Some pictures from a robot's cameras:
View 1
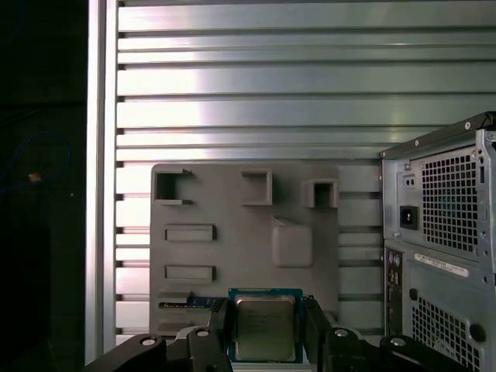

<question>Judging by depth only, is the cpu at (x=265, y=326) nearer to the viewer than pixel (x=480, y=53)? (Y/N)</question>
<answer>Y</answer>
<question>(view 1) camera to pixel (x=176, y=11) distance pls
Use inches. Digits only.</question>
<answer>14.7</answer>
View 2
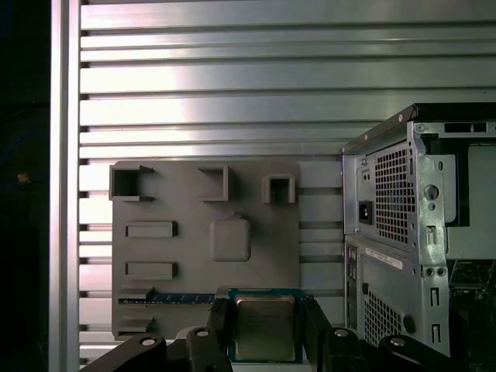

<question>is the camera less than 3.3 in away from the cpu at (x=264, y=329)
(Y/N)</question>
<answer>N</answer>
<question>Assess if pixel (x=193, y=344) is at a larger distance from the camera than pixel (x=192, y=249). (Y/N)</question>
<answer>N</answer>
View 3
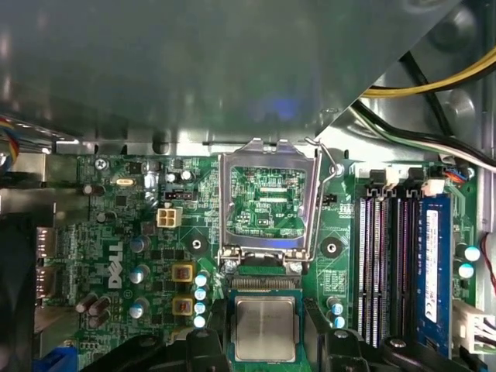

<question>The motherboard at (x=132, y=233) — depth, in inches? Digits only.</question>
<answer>6.9</answer>
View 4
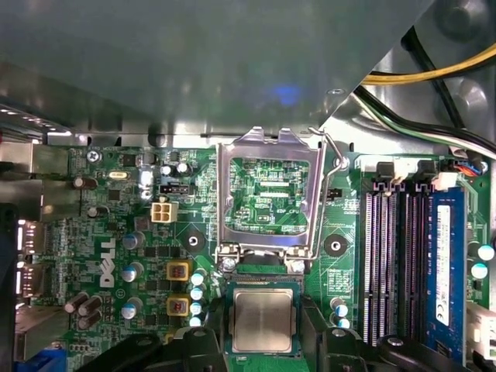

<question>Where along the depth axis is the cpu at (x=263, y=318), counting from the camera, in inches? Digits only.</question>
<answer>6.0</answer>
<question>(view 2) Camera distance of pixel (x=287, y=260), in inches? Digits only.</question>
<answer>13.9</answer>
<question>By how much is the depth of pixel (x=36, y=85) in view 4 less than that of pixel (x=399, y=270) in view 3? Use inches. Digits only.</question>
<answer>2.5</answer>
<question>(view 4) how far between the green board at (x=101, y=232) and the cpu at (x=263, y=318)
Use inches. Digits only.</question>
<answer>3.9</answer>
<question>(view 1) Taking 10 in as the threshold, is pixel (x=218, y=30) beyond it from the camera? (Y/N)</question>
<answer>Y</answer>
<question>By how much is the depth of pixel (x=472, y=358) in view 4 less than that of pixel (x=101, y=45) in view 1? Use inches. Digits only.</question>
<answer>9.0</answer>
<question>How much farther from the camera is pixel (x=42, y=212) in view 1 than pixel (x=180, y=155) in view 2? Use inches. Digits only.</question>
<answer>33.6</answer>
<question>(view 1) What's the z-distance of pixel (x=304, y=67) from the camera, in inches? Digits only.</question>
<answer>14.5</answer>
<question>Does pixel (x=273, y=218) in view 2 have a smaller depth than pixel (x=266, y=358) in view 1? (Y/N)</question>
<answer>N</answer>
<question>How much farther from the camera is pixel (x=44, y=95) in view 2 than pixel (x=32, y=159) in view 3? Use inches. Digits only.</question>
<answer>43.0</answer>
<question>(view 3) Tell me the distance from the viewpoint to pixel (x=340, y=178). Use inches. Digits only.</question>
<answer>6.7</answer>
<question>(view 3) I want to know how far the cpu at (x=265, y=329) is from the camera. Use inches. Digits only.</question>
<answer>5.8</answer>
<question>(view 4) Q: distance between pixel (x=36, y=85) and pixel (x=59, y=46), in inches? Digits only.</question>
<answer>1.5</answer>
